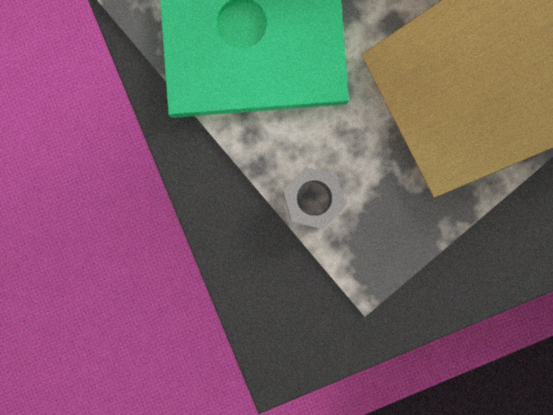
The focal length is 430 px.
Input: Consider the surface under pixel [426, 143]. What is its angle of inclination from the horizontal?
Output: 33°
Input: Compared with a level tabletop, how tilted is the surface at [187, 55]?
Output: 0°
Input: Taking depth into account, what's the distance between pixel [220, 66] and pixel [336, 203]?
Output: 12.7 centimetres
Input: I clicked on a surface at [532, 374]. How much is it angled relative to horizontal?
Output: 90°
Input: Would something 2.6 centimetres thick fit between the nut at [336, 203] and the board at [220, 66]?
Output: Yes
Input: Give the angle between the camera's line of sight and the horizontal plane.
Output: 89°
